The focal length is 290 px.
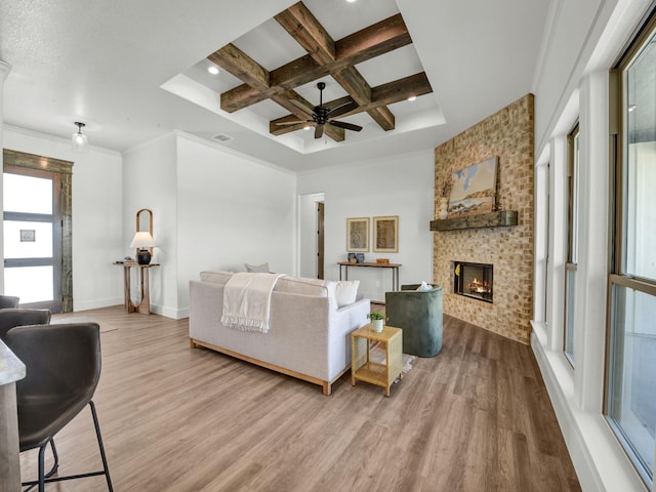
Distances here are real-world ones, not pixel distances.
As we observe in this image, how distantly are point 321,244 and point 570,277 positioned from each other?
244 inches

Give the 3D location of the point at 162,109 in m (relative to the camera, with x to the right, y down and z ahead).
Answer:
(-2.23, -1.84, 3.87)

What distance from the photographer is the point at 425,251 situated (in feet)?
18.2

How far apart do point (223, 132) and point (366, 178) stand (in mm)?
3002

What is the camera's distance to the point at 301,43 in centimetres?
272

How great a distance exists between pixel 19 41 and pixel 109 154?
3.30m

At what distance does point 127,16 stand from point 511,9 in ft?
9.93

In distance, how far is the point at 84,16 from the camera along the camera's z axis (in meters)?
2.30

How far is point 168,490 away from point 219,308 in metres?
1.75

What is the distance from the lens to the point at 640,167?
1340 millimetres

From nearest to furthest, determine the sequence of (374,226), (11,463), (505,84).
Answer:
(11,463) → (505,84) → (374,226)

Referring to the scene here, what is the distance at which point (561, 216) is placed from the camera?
2594 millimetres

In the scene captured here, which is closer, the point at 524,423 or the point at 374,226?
the point at 524,423

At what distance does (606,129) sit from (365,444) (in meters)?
2.26

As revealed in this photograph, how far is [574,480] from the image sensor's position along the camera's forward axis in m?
1.54

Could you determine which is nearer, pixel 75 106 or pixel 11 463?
pixel 11 463

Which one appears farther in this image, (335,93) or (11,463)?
(335,93)

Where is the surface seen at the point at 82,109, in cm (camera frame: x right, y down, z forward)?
(-333, -186, 390)

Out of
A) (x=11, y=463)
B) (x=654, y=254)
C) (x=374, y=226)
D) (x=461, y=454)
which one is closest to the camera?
(x=11, y=463)

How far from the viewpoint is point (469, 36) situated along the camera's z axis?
8.27 feet

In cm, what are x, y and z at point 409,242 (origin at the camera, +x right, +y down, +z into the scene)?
(163, -7, 575)

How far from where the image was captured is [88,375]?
136cm

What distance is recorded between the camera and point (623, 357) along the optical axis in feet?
4.77
